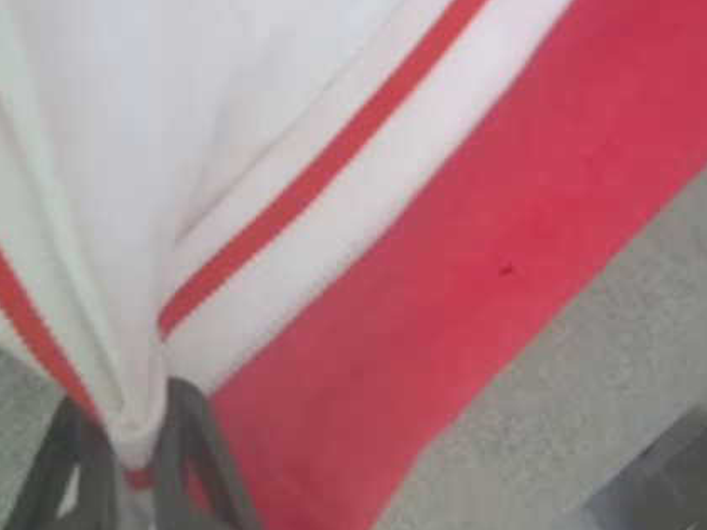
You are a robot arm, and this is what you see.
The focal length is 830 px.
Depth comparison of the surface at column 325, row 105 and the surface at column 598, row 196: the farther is the surface at column 598, row 196.
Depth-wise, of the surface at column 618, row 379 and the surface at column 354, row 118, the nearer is the surface at column 354, row 118.
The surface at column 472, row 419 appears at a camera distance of 165 millimetres.
